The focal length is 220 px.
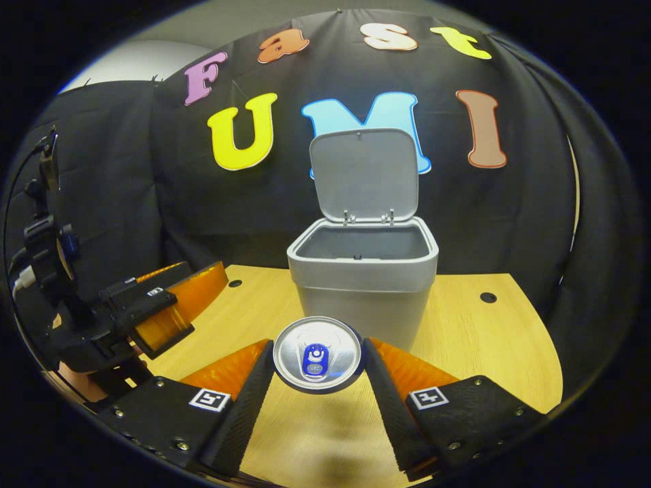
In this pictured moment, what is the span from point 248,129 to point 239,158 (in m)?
0.122

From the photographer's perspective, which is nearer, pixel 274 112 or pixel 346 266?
pixel 346 266

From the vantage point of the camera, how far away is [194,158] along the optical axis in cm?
69.2

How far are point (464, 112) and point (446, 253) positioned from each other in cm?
51.4

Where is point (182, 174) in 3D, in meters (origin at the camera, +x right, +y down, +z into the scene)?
(-0.614, -0.348, 0.738)

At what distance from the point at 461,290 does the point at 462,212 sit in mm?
267

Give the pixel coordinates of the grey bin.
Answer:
(363, 284)

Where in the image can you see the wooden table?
(491, 339)

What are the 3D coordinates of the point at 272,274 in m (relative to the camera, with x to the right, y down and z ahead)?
(-0.193, 0.124, 0.765)

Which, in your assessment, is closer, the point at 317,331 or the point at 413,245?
the point at 317,331

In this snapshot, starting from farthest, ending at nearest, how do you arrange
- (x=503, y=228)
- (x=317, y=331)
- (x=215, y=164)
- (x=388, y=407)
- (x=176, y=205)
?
(x=176, y=205), (x=215, y=164), (x=503, y=228), (x=317, y=331), (x=388, y=407)

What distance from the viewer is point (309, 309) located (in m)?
0.307

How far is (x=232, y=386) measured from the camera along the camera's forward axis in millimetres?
78

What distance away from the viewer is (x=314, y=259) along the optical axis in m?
0.258

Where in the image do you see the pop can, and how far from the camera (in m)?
(318,353), 0.120 m

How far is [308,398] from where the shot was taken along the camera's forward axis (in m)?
0.277

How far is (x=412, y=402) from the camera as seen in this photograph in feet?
0.201

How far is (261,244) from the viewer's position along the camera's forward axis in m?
0.784

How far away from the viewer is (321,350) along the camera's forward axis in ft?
0.396

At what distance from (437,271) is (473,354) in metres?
0.395
